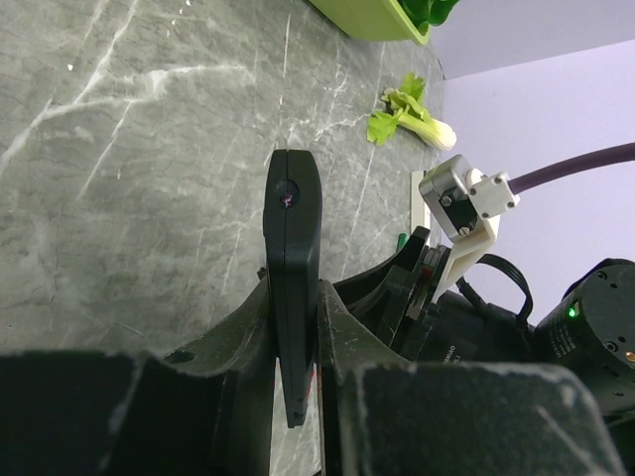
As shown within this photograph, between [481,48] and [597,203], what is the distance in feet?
1.315

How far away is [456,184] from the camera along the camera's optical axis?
0.670 ft

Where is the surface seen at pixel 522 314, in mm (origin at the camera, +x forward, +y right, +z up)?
(243, 130, -47)

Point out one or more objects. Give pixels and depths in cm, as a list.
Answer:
- remote control [294,228]: 8.8 cm

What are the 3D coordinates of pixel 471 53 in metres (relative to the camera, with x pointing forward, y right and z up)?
(0.845, 0.342, 0.412)

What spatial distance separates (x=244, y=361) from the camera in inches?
2.87

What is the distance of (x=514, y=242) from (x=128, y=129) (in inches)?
30.58

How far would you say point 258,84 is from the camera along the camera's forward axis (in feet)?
0.949

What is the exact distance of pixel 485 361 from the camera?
227mm

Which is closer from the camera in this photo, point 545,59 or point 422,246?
point 422,246

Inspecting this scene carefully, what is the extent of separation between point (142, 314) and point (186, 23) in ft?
0.562

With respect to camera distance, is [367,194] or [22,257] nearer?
[22,257]

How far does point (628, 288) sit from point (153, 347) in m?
0.233

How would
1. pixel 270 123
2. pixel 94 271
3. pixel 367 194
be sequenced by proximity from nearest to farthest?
pixel 94 271, pixel 270 123, pixel 367 194

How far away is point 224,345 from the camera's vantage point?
8.3 centimetres

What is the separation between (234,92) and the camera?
26.6 centimetres

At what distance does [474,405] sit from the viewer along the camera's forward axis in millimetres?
32

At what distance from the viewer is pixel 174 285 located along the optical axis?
0.716 feet
